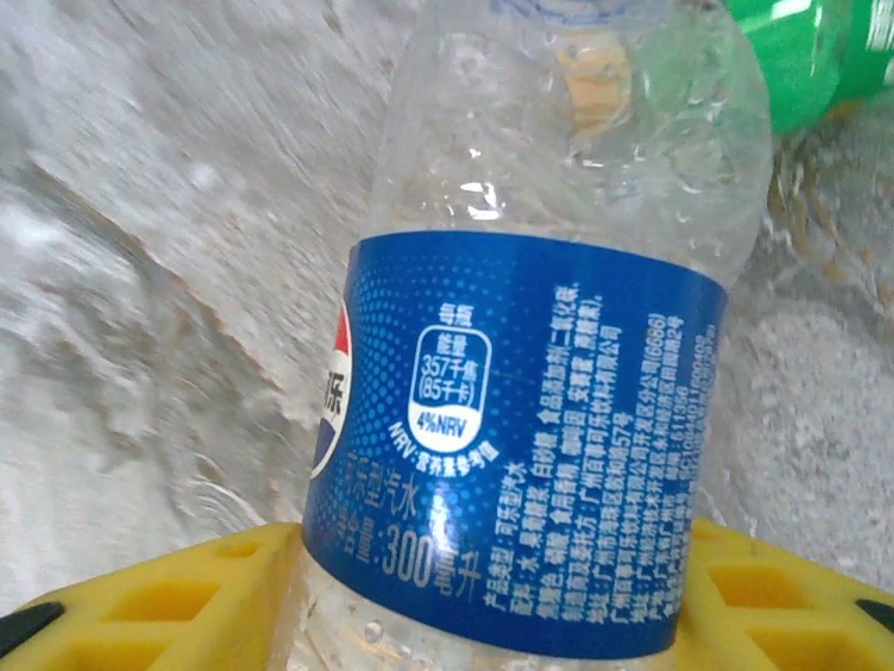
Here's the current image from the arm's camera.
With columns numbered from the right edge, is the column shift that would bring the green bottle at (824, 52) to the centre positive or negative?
Positive

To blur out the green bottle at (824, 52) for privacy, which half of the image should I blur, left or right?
Right

